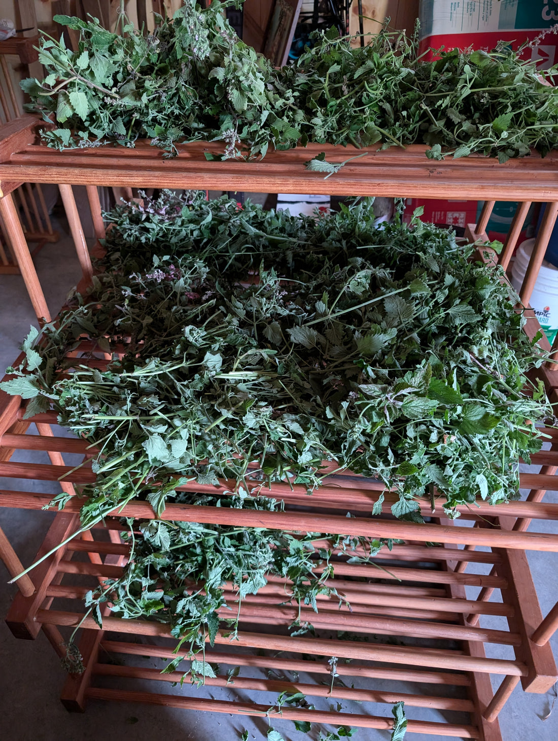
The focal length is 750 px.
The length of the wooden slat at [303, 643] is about 77 centimetres.
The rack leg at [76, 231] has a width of 2 centimetres.
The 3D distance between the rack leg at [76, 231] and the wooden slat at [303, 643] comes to 76 centimetres.
